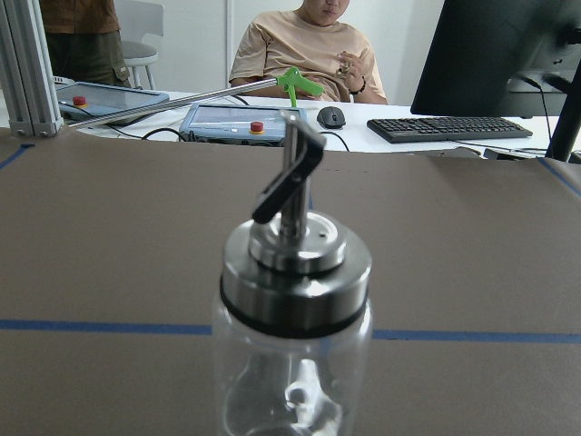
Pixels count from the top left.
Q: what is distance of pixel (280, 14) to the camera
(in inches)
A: 63.2 in
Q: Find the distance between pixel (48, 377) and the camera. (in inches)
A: 11.1 in
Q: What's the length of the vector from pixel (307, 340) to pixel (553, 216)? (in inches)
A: 20.4 in
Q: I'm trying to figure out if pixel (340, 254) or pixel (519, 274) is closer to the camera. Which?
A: pixel (340, 254)
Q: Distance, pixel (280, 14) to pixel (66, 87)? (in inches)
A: 33.2 in
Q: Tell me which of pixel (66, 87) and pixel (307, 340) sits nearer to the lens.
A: pixel (307, 340)
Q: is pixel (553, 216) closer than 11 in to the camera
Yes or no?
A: no
